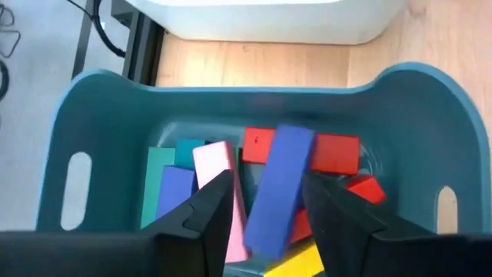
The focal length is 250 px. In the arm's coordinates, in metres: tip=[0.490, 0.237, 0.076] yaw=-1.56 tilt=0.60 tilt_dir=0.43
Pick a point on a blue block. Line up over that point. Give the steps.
Blue block: pixel (267, 235)
Where the gripper would land: (282, 185)
Gap right in the image ≈ -0.009 m
Gap up in the image ≈ -0.027 m
Image right, in the arm's axes = (cos(yaw), sin(yaw)) = (cos(-1.56), sin(-1.56)) = (0.011, -1.000)
Image up, in the arm's axes = (-sin(yaw), cos(yaw)) = (1.000, 0.011)
Move = gap right * image right + gap up * image up = -0.009 * (0.011, -1.000) + (-0.027) * (1.000, 0.011) = (-0.027, 0.009) m
New position = tip + move = (0.490, 0.237) + (-0.027, 0.009) = (0.463, 0.246) m
Distance to move = sqrt((-0.027)^2 + 0.009^2) = 0.028 m
Lined up to begin with (within 0.02 m)? 0.028 >= 0.02, so no
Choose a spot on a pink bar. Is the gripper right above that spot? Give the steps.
Pink bar: pixel (214, 158)
Where the gripper would land: (282, 185)
Gap right in the image ≈ -0.045 m
Gap up in the image ≈ 0.018 m
Image right, in the arm's axes = (cos(yaw), sin(yaw)) = (cos(-1.56), sin(-1.56)) = (0.011, -1.000)
Image up, in the arm's axes = (-sin(yaw), cos(yaw)) = (1.000, 0.011)
Move = gap right * image right + gap up * image up = -0.045 * (0.011, -1.000) + 0.018 * (1.000, 0.011) = (0.018, 0.045) m
New position = tip + move = (0.490, 0.237) + (0.018, 0.045) = (0.508, 0.282) m
Distance to move = sqrt(0.018^2 + 0.045^2) = 0.048 m
Lined up (within 0.02 m)? 0.048 >= 0.02, so no
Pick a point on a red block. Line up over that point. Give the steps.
Red block: pixel (335, 155)
Where the gripper would land: (282, 185)
Gap right in the image ≈ 0.031 m
Gap up in the image ≈ 0.019 m
Image right, in the arm's axes = (cos(yaw), sin(yaw)) = (cos(-1.56), sin(-1.56)) = (0.011, -1.000)
Image up, in the arm's axes = (-sin(yaw), cos(yaw)) = (1.000, 0.011)
Move = gap right * image right + gap up * image up = 0.031 * (0.011, -1.000) + 0.019 * (1.000, 0.011) = (0.019, -0.031) m
New position = tip + move = (0.490, 0.237) + (0.019, -0.031) = (0.509, 0.206) m
Distance to move = sqrt(0.019^2 + (-0.031)^2) = 0.036 m
Lined up to begin with (within 0.02 m)? 0.036 >= 0.02, so no
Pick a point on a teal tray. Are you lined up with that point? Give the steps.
Teal tray: pixel (409, 112)
Where the gripper would land: (282, 185)
Gap right in the image ≈ 0.064 m
Gap up in the image ≈ 0.034 m
Image right, in the arm's axes = (cos(yaw), sin(yaw)) = (cos(-1.56), sin(-1.56)) = (0.011, -1.000)
Image up, in the arm's axes = (-sin(yaw), cos(yaw)) = (1.000, 0.011)
Move = gap right * image right + gap up * image up = 0.064 * (0.011, -1.000) + 0.034 * (1.000, 0.011) = (0.035, -0.064) m
New position = tip + move = (0.490, 0.237) + (0.035, -0.064) = (0.525, 0.173) m
Distance to move = sqrt(0.035^2 + (-0.064)^2) = 0.073 m
Lined up (within 0.02 m)? 0.073 >= 0.02, so no
